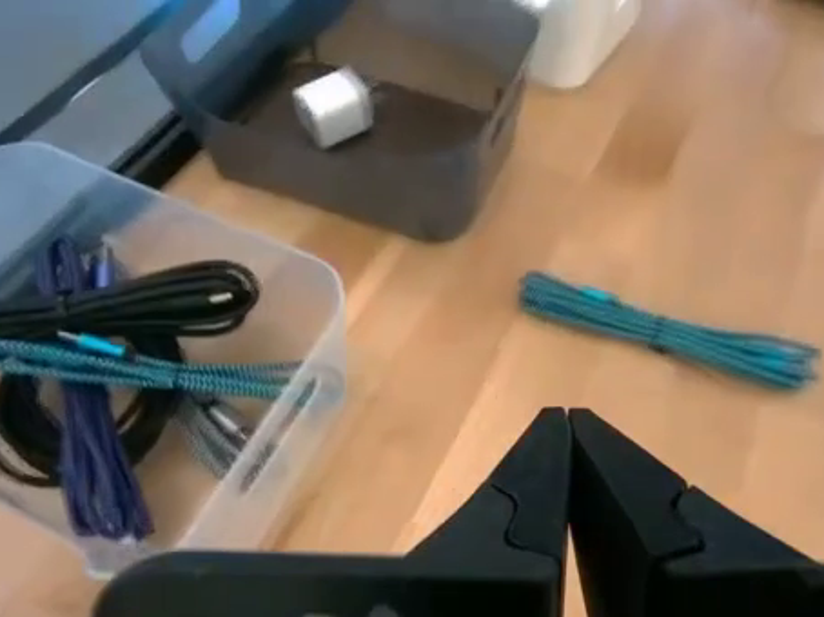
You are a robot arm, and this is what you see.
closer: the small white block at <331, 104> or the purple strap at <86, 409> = the purple strap
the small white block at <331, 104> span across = 4.9 centimeters
